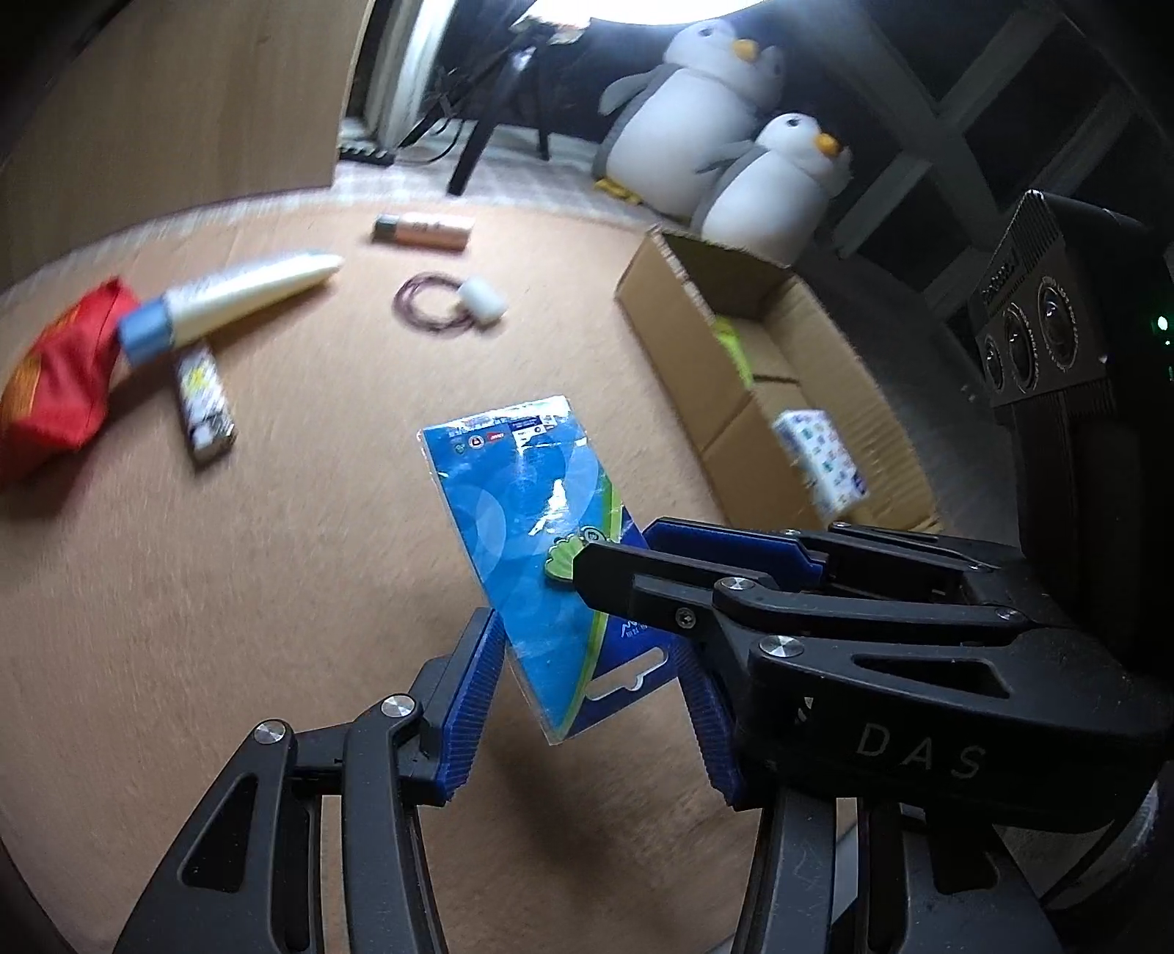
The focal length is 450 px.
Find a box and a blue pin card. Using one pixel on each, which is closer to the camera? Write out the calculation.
Box: pixel (679, 279), depth ≈ 25.0 cm
Blue pin card: pixel (527, 492), depth ≈ 14.5 cm
Depths: 14.5 < 25.0
Closer to the camera: blue pin card
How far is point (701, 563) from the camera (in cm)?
10.5
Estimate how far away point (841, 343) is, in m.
0.325
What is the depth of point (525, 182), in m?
0.385
